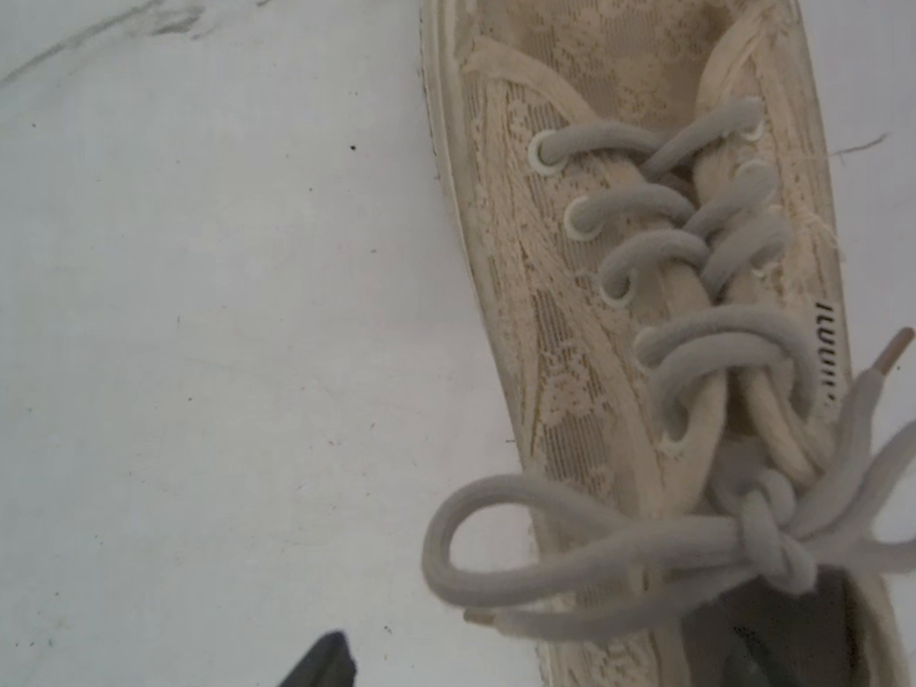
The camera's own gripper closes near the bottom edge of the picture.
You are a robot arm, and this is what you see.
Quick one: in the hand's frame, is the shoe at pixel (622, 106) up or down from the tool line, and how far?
up: 0.069m

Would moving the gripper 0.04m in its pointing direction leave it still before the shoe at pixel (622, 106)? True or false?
true

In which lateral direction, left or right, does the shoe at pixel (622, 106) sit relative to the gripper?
right

